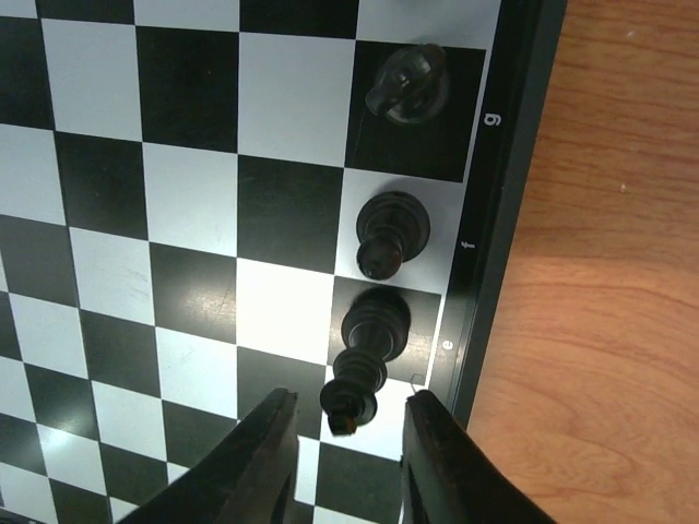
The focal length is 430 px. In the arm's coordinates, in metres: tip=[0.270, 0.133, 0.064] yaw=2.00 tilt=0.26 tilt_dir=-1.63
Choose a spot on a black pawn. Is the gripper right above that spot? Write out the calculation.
Black pawn: pixel (391, 221)
Going straight down, the gripper lands at: (354, 412)
Gap right in the image: about 0.002 m
Gap up in the image: about 0.039 m
Image right, in the arm's axes = (cos(yaw), sin(yaw)) = (cos(2.00), sin(2.00)) = (-0.416, 0.909)
Image up, in the arm's axes = (-sin(yaw), cos(yaw)) = (-0.909, -0.416)
Move = gap right * image right + gap up * image up = 0.002 * (-0.416, 0.909) + 0.039 * (-0.909, -0.416) = (-0.036, -0.014) m
Goal = tip + move = (0.270, 0.133) + (-0.036, -0.014) = (0.234, 0.119) m
Distance to move = sqrt((-0.036)^2 + (-0.014)^2) = 0.039 m
Lined up (within 0.02 m)? 0.039 >= 0.02, so no
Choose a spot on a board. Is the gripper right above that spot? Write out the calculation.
Board: pixel (194, 153)
Going straight down, the gripper lands at: (354, 412)
Gap right in the image: about -0.058 m
Gap up in the image: about 0.052 m
Image right, in the arm's axes = (cos(yaw), sin(yaw)) = (cos(2.00), sin(2.00)) = (-0.416, 0.909)
Image up, in the arm's axes = (-sin(yaw), cos(yaw)) = (-0.909, -0.416)
Move = gap right * image right + gap up * image up = -0.058 * (-0.416, 0.909) + 0.052 * (-0.909, -0.416) = (-0.023, -0.074) m
Goal = tip + move = (0.270, 0.133) + (-0.023, -0.074) = (0.247, 0.059) m
Distance to move = sqrt((-0.023)^2 + (-0.074)^2) = 0.077 m
Lined up (within 0.02 m)? 0.077 >= 0.02, so no
